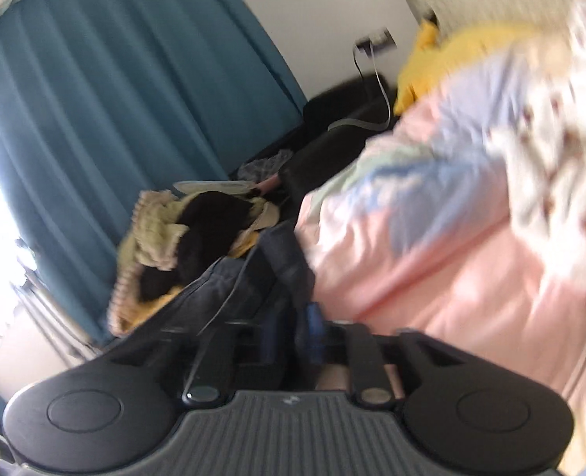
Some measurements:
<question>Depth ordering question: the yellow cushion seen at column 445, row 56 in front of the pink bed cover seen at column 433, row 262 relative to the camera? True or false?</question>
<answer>false</answer>
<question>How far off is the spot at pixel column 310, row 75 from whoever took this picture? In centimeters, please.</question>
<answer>147.0 cm</answer>
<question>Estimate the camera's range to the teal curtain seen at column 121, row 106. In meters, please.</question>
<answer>1.118 m</answer>
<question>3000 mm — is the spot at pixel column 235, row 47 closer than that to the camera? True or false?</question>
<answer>true</answer>
